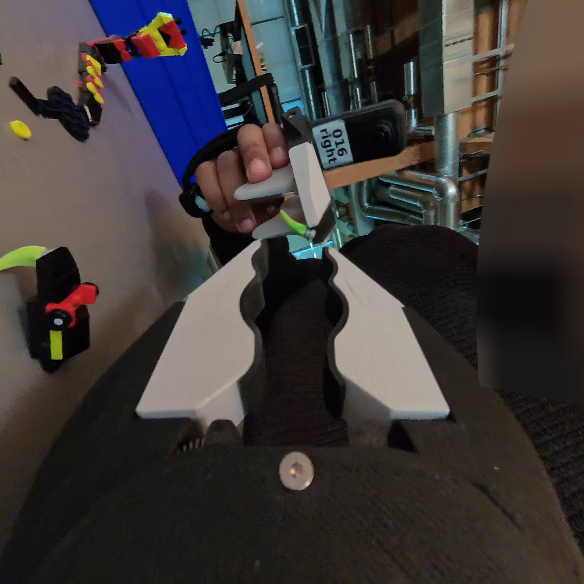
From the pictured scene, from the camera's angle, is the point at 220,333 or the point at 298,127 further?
the point at 298,127

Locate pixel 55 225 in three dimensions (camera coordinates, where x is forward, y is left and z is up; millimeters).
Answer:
(148, 119, 35)

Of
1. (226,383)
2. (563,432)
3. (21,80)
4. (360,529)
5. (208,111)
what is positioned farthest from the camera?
(208,111)

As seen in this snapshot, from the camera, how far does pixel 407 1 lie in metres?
3.048

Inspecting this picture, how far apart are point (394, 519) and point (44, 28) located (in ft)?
1.069

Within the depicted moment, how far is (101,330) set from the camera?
0.159m

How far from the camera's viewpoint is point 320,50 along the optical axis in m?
4.460

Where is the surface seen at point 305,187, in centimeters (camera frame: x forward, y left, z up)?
(15.4, -0.8, 5.8)

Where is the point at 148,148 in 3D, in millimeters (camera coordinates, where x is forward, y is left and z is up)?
(354, 178, 181)

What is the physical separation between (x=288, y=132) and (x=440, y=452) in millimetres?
197

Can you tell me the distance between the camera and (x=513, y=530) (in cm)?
4.5

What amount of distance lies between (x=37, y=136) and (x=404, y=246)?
317 mm

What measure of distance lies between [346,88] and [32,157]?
18.410ft

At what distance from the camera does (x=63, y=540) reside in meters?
0.046

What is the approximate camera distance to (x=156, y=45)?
246mm

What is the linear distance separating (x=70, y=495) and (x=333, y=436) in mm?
166

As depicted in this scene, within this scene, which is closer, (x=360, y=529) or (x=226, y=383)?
(x=360, y=529)

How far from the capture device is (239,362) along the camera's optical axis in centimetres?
7.6

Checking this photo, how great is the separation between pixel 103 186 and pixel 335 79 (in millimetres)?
5601

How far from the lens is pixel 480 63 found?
2.546m

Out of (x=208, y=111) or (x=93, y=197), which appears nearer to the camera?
(x=93, y=197)

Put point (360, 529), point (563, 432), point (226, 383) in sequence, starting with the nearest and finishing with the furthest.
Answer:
point (360, 529), point (226, 383), point (563, 432)

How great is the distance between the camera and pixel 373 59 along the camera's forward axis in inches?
144.10
